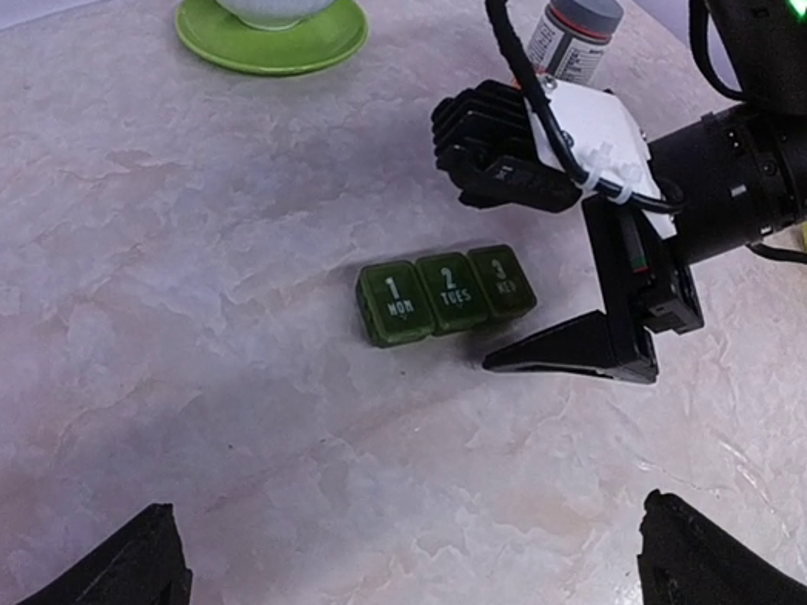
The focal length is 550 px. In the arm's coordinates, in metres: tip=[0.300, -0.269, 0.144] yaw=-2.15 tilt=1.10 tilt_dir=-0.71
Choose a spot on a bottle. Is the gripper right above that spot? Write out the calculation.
Bottle: at (579, 20)
Where the gripper would land: (330, 575)
Error right in the image ~ 0.131 m
Error up in the image ~ 0.311 m
Image right, in the arm's axes = (cos(yaw), sin(yaw)) = (cos(-2.15), sin(-2.15)) = (-0.547, -0.837)
Image up, in the arm's axes = (-sin(yaw), cos(yaw)) = (0.837, -0.547)
Move = error right * image right + error up * image up = 0.131 * (-0.547, -0.837) + 0.311 * (0.837, -0.547) = (0.189, -0.280) m
Goal = tip + move = (0.300, -0.269) + (0.189, -0.280) = (0.489, -0.549) m
Length of the move = sqrt(0.189**2 + (-0.280)**2) = 0.338 m
Lined up (within 0.02 m)? 0.338 >= 0.02, so no
